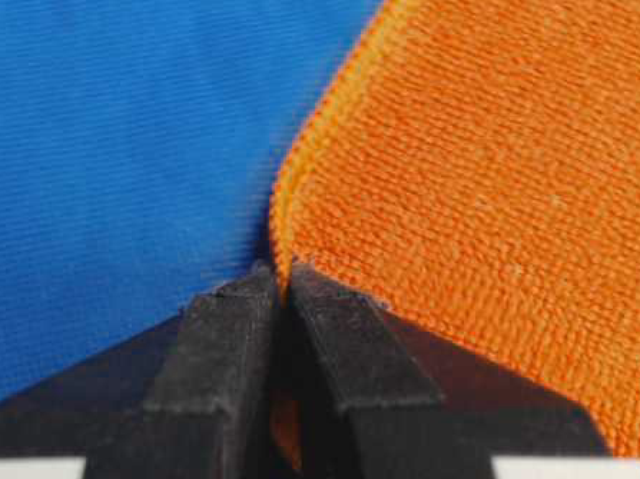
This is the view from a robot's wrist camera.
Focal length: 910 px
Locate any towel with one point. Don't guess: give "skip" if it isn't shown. [514, 163]
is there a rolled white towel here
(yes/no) No.
